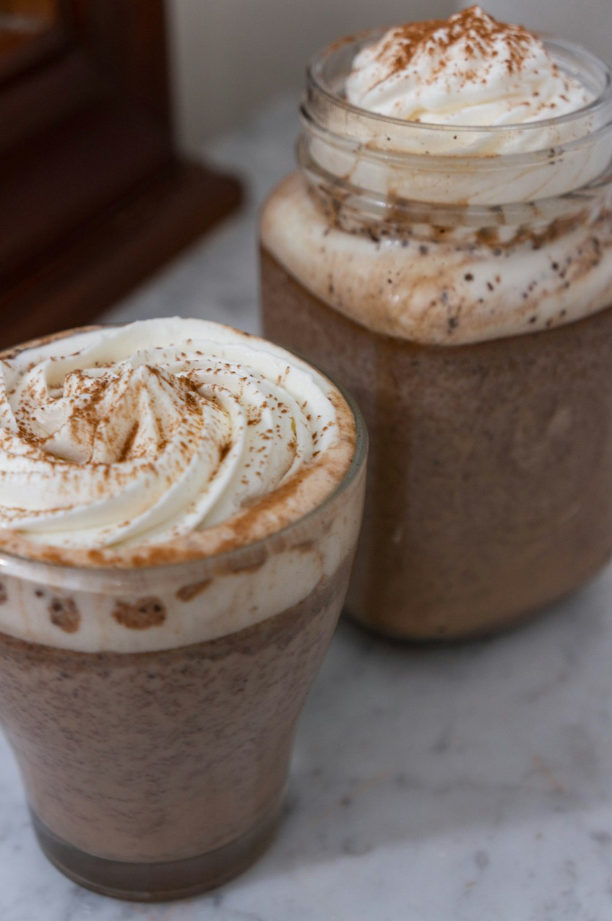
**Question:** Please estimate the real-world length of the whipped cream swirl @ column 462, row 74, taking its longest visible dimension.
**Answer:** It comes to about 5.4 cm.

**Question:** Estimate the distance between the camera and the whipped cream swirl @ column 462, row 74.
**Answer:** About 35.3 cm from the camera.

